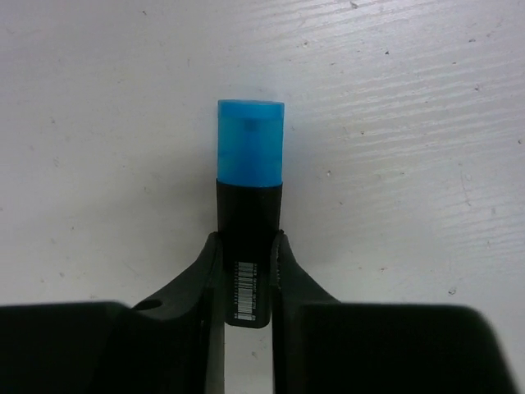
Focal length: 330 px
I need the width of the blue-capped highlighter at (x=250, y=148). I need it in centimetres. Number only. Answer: 2.5
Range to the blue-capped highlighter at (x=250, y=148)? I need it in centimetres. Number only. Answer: 12.1
